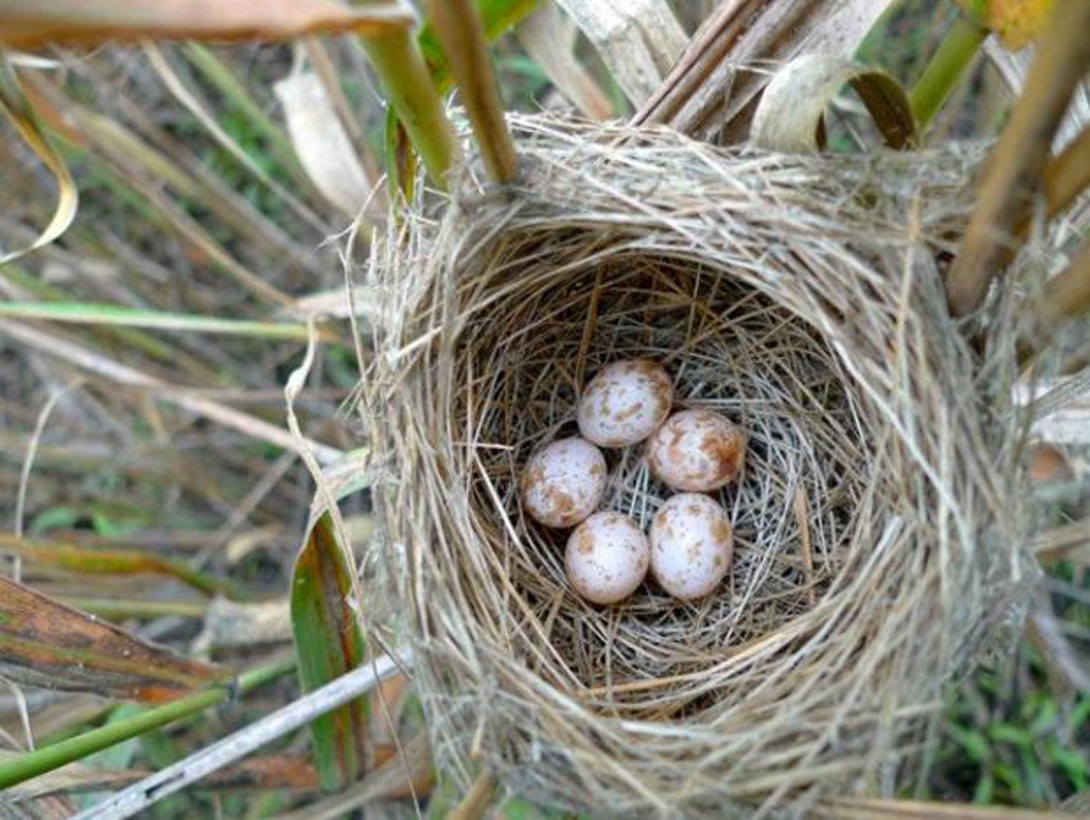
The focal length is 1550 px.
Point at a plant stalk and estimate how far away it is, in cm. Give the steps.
Pixel: (414, 101)
Endpoints: (384, 36), (446, 185)
Size in pixels = √((446 − 384)² + (185 − 36)²) = 161 px
Real size ≈ 1.9 cm
Distance from the camera = focal length × real size / size in pixels = 1550 × 1.9 / 161 = 18.3 cm
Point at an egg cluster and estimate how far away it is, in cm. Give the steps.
Pixel: (668, 458)
Endpoints: (629, 361), (634, 590)
Size in pixels = √((634 − 629)² + (590 − 361)²) = 229 px
Real size ≈ 3.6 cm
Distance from the camera = focal length × real size / size in pixels = 1550 × 3.6 / 229 = 24.4 cm
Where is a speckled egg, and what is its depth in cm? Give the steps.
Pixel: (691, 546)
Endpoints: (687, 599), (694, 493)
Size in pixels = √((694 − 687)² + (599 − 493)²) = 106 px
Real size ≈ 1.7 cm
Distance from the camera = focal length × real size / size in pixels = 1550 × 1.7 / 106 = 24.9 cm
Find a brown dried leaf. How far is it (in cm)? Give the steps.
Pixel: (816, 94)
Endpoints: (758, 108), (907, 99)
Size in pixels = √((907 − 758)² + (108 − 99)²) = 149 px
Real size ≈ 1.9 cm
Distance from the camera = focal length × real size / size in pixels = 1550 × 1.9 / 149 = 19.8 cm
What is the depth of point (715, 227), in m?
0.207
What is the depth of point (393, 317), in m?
0.214
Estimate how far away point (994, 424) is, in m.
0.194
